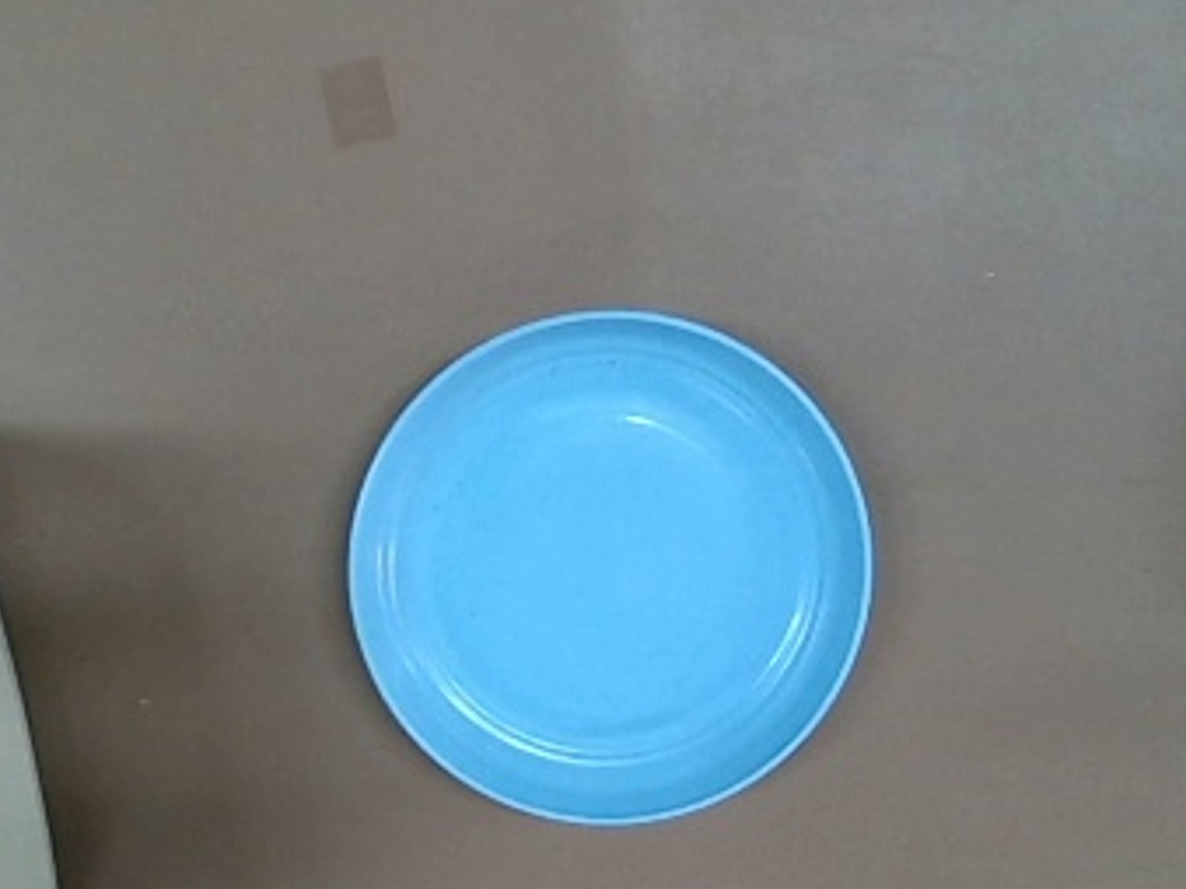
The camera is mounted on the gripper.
I'd like to know the width of the round blue plate. (Unit: inches)
7.9 inches
